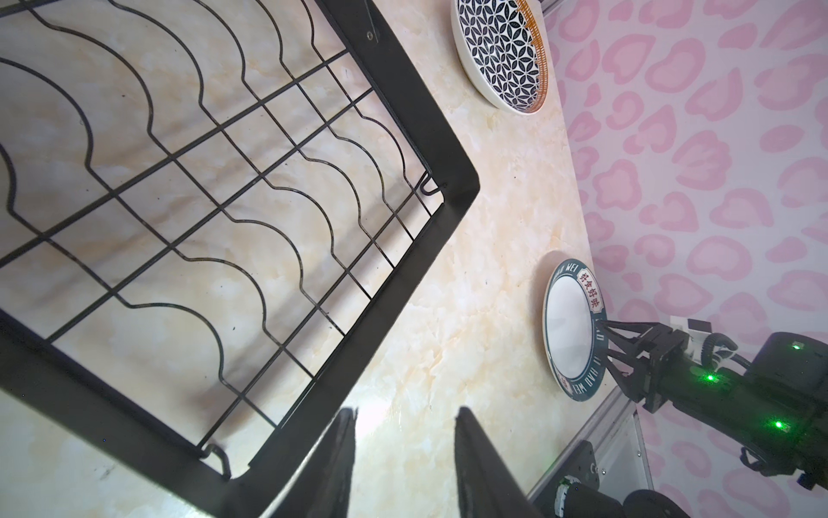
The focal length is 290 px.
The distance between the lens and the dish rack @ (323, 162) is 9.4 in.
The sideways correction needed to align the end effector with the dish rack is 2.6 in left.
The up/down offset of the dish rack from the tool axis, in the gripper's frame, is 1.8 in up.
